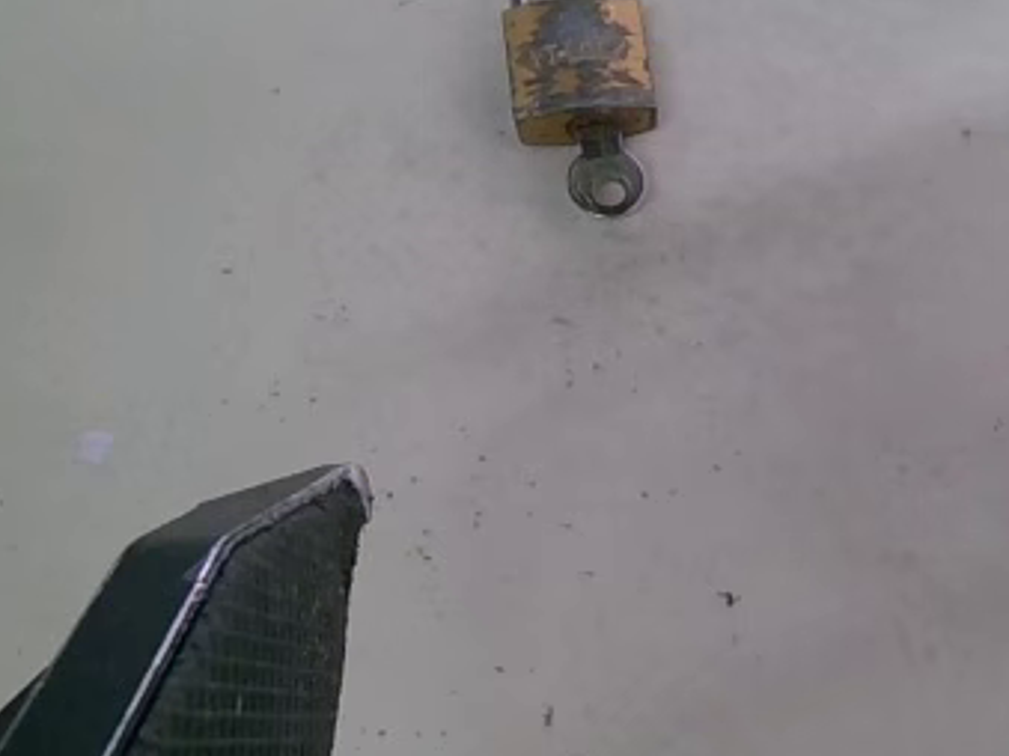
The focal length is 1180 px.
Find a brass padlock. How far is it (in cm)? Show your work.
Location: (575, 52)
Opposite edges: (512, 81), (648, 65)
Span in the image = √((648 - 512)² + (81 - 65)²) = 137 px
Physical span ≈ 2.3 cm
Distance from the camera = focal length · physical span / span in the image = 1180 · 2.3 / 137 = 19.8 cm
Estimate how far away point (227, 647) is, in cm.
7.3
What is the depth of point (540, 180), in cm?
20.4
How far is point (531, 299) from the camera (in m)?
0.195
